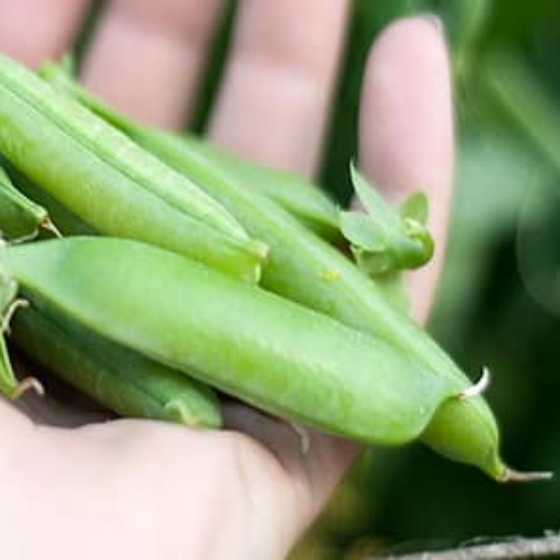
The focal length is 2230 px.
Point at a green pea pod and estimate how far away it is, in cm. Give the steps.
Pixel: (332, 292)
Endpoints: (52, 72), (521, 473)
Span in pixels = √((521 − 52)² + (473 − 72)²) = 617 px
True span ≈ 9.0 cm
Depth = focal length × true span ÷ span in pixels = 2230 × 9.0 ÷ 617 = 32.5 cm
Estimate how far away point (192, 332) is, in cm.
30.4
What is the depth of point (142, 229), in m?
0.321
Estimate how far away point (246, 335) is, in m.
0.305
